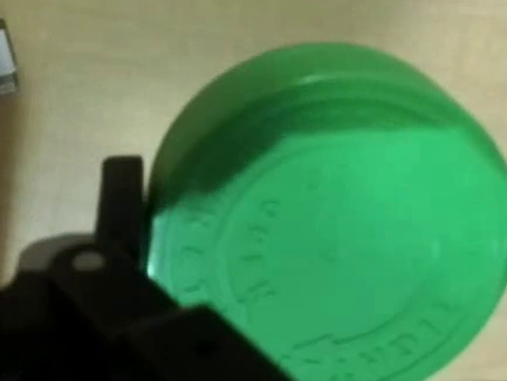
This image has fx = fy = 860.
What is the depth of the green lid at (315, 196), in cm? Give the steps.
Actual size: about 6.7 cm
Opposite edges: (184, 110), (491, 313)
Size in the image = sqrt((491 - 184)^2 + (313 - 110)^2) = 368 px
Distance from the camera = focal length * actual size / size in the image = 860 * 6.7 / 368 = 15.7 cm
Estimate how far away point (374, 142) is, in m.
0.147
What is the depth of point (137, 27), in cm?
28.8
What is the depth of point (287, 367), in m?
0.160
